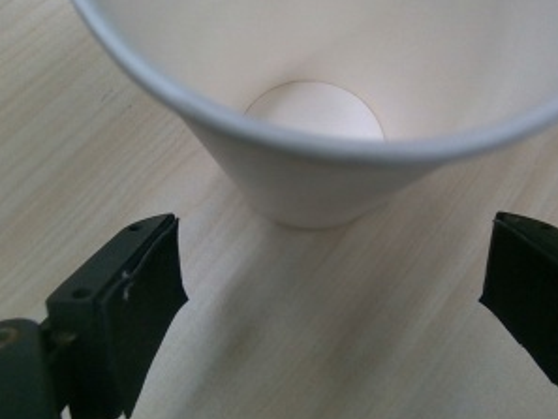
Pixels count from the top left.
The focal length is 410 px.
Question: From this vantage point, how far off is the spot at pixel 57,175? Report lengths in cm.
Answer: 16.1 cm

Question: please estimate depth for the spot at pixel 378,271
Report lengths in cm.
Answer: 15.2 cm

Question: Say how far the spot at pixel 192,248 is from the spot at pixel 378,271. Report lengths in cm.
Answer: 7.0 cm

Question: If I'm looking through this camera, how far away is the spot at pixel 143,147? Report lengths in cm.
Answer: 16.4 cm

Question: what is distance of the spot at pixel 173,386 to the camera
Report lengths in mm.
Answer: 143 mm

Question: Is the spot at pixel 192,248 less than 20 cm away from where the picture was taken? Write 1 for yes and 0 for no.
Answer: 1

